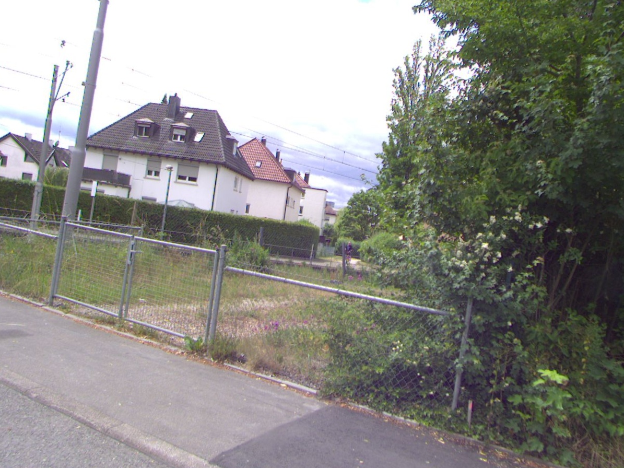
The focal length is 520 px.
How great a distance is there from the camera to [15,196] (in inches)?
980

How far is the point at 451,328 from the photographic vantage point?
4.14m

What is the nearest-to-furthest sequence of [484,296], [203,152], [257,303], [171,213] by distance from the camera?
[484,296] → [257,303] → [171,213] → [203,152]

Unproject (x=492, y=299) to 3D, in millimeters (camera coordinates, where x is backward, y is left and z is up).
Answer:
(-4160, -1452, -507)

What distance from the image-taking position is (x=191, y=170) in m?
40.5

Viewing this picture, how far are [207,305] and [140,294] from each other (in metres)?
1.11

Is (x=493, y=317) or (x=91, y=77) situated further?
(x=91, y=77)

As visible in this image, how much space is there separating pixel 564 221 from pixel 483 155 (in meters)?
0.92

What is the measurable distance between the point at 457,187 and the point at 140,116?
43.8m

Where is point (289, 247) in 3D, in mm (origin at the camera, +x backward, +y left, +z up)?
(-34337, 1543, -888)

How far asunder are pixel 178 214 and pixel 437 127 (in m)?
26.6

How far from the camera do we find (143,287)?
9.72m

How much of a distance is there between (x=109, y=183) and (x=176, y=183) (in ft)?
16.2

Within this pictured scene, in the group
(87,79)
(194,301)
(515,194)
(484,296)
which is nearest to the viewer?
(484,296)

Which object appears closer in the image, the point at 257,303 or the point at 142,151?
the point at 257,303

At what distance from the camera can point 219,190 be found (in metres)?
40.3

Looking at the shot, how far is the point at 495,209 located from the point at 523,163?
0.44 metres

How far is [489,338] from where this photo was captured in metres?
4.34

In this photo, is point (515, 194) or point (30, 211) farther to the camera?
point (30, 211)

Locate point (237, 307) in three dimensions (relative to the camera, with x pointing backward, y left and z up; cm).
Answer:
(-824, 119, -113)

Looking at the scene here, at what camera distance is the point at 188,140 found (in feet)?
136

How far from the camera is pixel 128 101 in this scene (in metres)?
18.1

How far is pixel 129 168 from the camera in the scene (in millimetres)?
40970
